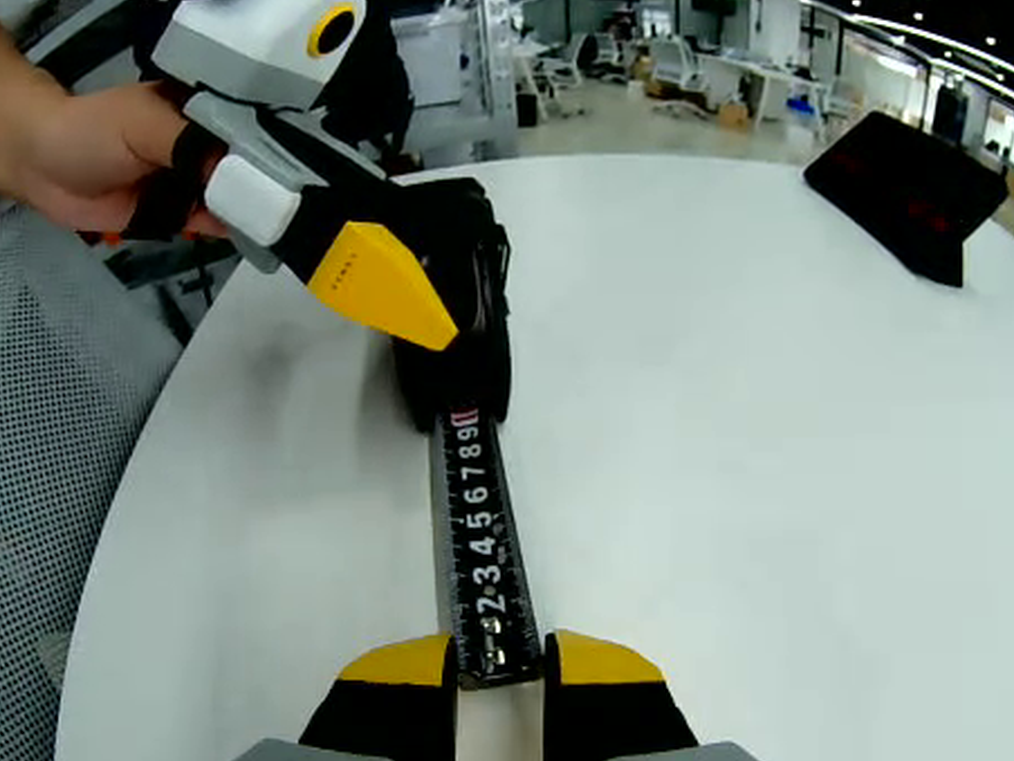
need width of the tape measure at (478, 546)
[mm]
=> It measures about 26 mm.
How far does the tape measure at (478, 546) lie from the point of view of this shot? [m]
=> I'd estimate 0.144 m.
